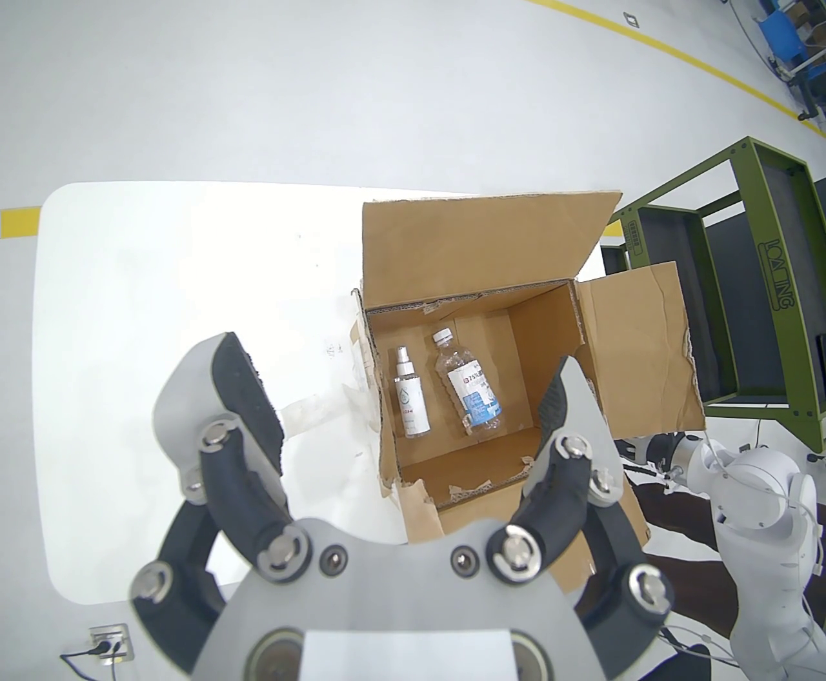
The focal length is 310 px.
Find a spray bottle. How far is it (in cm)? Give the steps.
Pixel: (409, 400)
Opposite edges: (400, 346), (418, 435)
Size in the image = sqrt((418 - 400)^2 + (435 - 346)^2) = 91 px
True size ≈ 13.8 cm
Depth = focal length * true size / size in the image = 310 * 13.8 / 91 = 47.0 cm
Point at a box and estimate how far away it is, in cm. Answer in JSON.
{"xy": [478, 246], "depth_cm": 33.0}
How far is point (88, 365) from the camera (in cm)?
39.5
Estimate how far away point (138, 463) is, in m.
0.40
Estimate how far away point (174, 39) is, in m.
1.06
